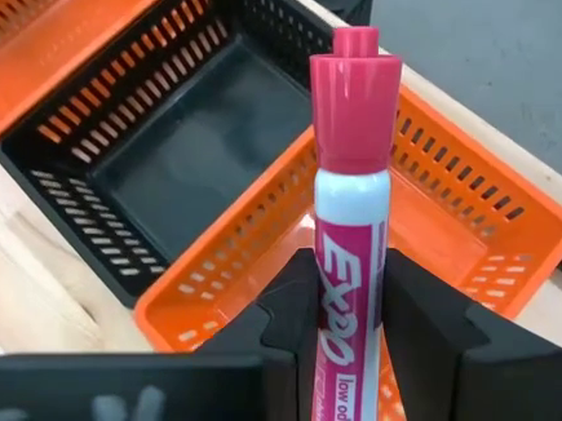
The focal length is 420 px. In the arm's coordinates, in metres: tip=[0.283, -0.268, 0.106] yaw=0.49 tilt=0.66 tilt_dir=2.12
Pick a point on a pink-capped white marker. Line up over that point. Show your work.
Pink-capped white marker: at (348, 215)
Where the gripper would land: (348, 261)
Gap right in the picture ~ -0.001 m
Gap up in the picture ~ 0.006 m
Picture right, in the arm's axes = (cos(yaw), sin(yaw)) = (cos(0.49), sin(0.49)) = (0.882, 0.471)
Picture up, in the arm's axes = (-sin(yaw), cos(yaw)) = (-0.471, 0.882)
Move = gap right * picture right + gap up * picture up = -0.001 * (0.882, 0.471) + 0.006 * (-0.471, 0.882) = (-0.004, 0.005) m
New position = tip + move = (0.283, -0.268) + (-0.004, 0.005) = (0.279, -0.263) m
Distance to move = sqrt((-0.004)**2 + 0.005**2) = 0.006 m
Lined up to begin with (within 0.02 m)? 0.006 < 0.02, so yes
